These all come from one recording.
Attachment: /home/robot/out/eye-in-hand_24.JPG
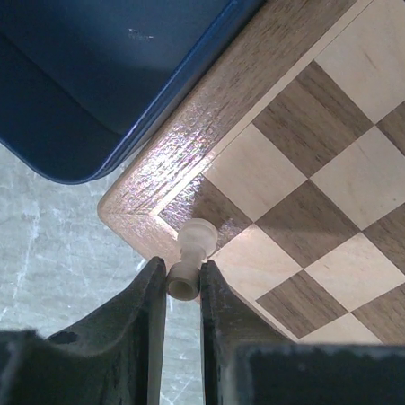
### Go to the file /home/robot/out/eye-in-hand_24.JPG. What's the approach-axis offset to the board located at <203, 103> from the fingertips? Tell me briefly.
Roughly 4.2 centimetres.

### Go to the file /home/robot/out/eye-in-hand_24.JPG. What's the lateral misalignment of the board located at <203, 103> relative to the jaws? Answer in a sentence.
It comes to 0.6 centimetres right.

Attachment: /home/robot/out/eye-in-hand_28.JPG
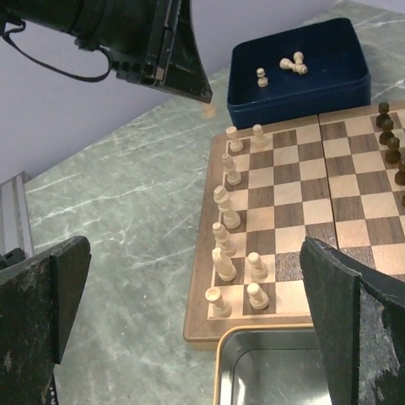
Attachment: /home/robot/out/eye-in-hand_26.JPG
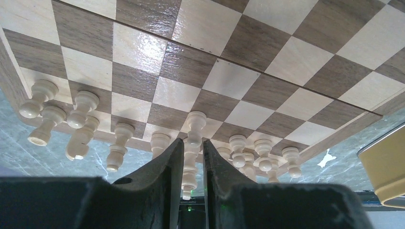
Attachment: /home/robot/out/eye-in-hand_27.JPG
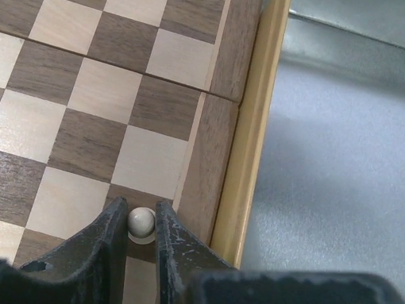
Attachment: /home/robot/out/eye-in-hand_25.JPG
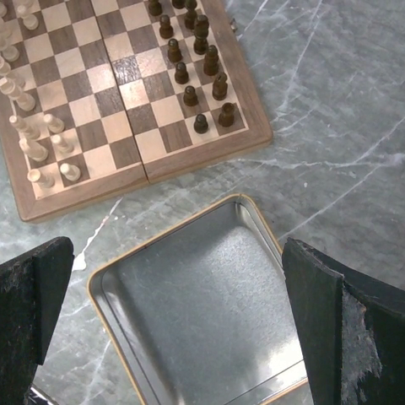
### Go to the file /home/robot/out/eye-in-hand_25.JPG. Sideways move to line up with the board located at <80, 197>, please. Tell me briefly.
Looks like 11.3 centimetres left.

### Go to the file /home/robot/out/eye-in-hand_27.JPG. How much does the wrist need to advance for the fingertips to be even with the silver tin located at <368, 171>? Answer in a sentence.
It's 4.4 centimetres.

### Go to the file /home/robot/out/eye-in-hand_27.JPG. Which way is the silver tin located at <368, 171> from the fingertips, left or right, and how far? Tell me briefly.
Should be 13.0 centimetres right.

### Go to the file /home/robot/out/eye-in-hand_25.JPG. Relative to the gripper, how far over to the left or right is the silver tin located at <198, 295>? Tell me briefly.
Best guess: 1.4 centimetres right.

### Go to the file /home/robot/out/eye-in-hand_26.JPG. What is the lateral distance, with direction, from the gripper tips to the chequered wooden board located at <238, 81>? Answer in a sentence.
That's 3.0 centimetres right.

